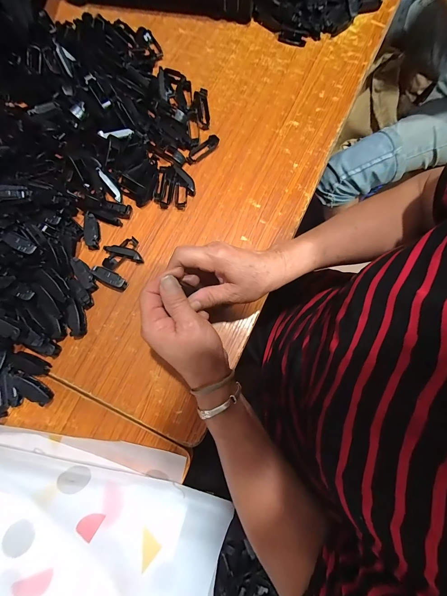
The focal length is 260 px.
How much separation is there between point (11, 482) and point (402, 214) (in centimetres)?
52.2

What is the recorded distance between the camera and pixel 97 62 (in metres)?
0.401

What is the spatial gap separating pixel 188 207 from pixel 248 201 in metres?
0.089

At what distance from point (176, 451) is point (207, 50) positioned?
62.1 centimetres

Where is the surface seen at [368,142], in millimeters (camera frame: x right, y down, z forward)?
(331, -355, 597)

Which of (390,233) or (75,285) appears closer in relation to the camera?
(390,233)

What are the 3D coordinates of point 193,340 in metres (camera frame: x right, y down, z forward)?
(-0.029, 0.041, 0.250)

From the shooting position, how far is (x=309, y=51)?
44.4 cm

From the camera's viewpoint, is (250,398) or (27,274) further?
(250,398)

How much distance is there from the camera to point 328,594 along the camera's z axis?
20.6cm

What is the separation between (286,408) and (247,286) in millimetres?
187

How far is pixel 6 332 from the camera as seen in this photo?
0.296 m

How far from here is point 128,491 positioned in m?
0.285

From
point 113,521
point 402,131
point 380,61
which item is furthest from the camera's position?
point 380,61

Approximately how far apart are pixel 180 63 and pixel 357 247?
1.409 ft

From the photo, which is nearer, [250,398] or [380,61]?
[250,398]

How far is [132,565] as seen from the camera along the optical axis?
27.4 cm

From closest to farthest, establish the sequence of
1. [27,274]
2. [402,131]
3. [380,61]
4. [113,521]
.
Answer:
[113,521]
[27,274]
[402,131]
[380,61]

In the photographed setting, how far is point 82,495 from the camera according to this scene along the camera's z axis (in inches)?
10.78

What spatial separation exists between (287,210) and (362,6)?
400mm

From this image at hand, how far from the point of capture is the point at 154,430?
1.055ft

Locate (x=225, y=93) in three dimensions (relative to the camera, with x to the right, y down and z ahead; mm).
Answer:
(3, -335, 429)

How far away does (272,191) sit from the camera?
1.285 feet
